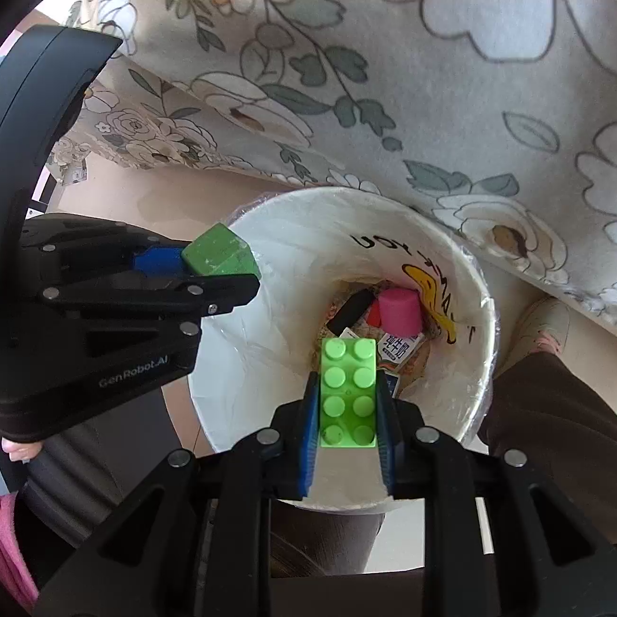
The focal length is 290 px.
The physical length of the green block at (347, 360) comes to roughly 1.6 in.
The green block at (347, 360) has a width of 0.8 in.
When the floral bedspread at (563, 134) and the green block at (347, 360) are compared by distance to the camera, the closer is the floral bedspread.
